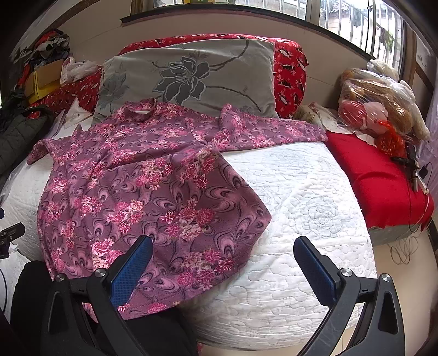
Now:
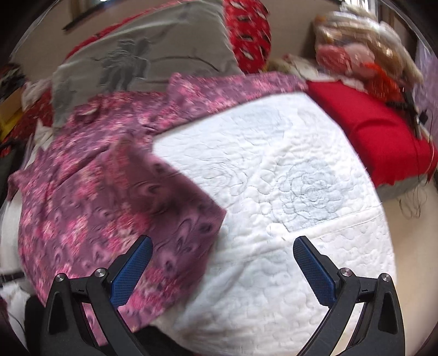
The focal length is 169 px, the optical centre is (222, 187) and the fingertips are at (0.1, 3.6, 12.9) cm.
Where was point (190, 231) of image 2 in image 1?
[249, 226]
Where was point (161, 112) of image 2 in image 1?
[216, 136]
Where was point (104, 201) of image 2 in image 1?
[166, 193]
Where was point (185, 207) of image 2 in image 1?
[247, 210]
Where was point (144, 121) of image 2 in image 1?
[200, 138]
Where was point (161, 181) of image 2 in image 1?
[233, 189]
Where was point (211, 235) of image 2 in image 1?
[262, 230]
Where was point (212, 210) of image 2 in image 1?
[265, 214]
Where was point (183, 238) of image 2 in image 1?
[242, 230]
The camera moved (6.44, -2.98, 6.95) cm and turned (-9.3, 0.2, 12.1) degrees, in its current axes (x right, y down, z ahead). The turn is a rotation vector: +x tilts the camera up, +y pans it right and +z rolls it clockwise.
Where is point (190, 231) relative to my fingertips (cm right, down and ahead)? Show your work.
Same point in image 1: (249, 226)
Lens distortion: small
Without the rotation = (249, 226) rotated by (9.3, -0.2, -12.1) degrees = (252, 192)
Parallax in x = 252 - 190 = 62 px
Pixels from centre = 252 - 222 = 30 px
Depth = (focal length · move right - pixels from centre · move ahead) / parallax = (169 · 6.44 - 30 · 6.95) / 62 = (1088.36 - 208.5) / 62 = 879.86 / 62 = 14.2 cm
Right of the camera ≈ -2.8 cm
Down from the camera ≈ 3.9 cm
Offset = (right, down, depth) - fingertips = (-2.8, 3.9, 14.2) - (0.1, 3.6, 12.9) = (-2.9, 0.3, 1.3) cm
Between the fingers? maybe
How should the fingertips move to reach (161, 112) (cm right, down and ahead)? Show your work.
Same point in image 1: (216, 136)
Lens distortion: too large to triangulate
Estimated depth ≈ 26.9 cm
Right of the camera ≈ -11.0 cm
Down from the camera ≈ -13.4 cm
Offset = (right, down, depth) - fingertips = (-11.0, -13.4, 26.9) - (0.1, 3.6, 12.9) = (-11.1, -17.0, 14.0) cm
Between the fingers? no
